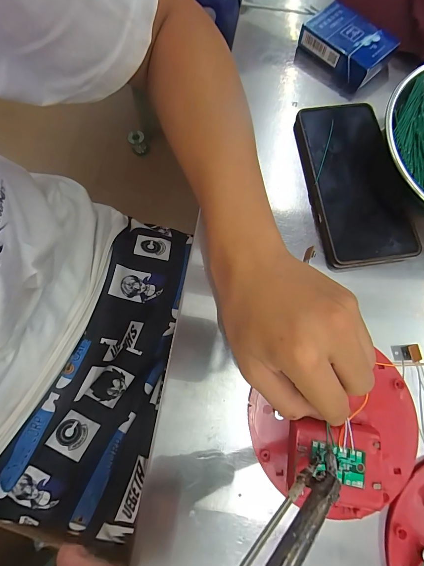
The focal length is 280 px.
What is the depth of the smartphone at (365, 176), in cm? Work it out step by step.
Opposite edges: (329, 105), (376, 264)
True size across the line of sight ≈ 15.2 cm
Size in the image = √((376 - 329)² + (264 - 105)²) = 166 px
Depth = focal length × true size / size in the image = 280 × 15.2 / 166 = 25.6 cm
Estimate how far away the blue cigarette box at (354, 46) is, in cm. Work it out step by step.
Opposite edges: (314, 15), (377, 73)
True size across the line of sight ≈ 9.2 cm
Size in the image = √((377 - 314)² + (73 - 15)²) = 86 px
Depth = focal length × true size / size in the image = 280 × 9.2 / 86 = 30.0 cm
